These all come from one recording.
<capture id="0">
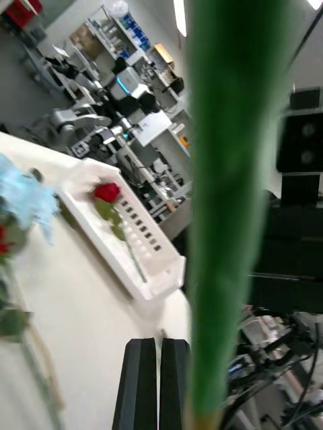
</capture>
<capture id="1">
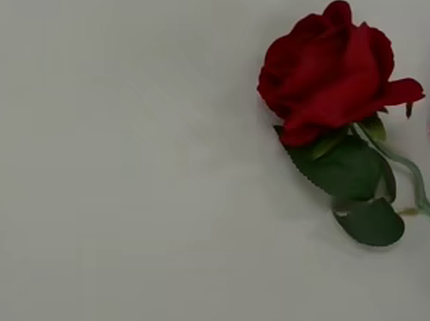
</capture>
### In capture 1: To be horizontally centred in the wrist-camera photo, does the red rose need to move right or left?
left

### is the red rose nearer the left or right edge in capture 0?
left

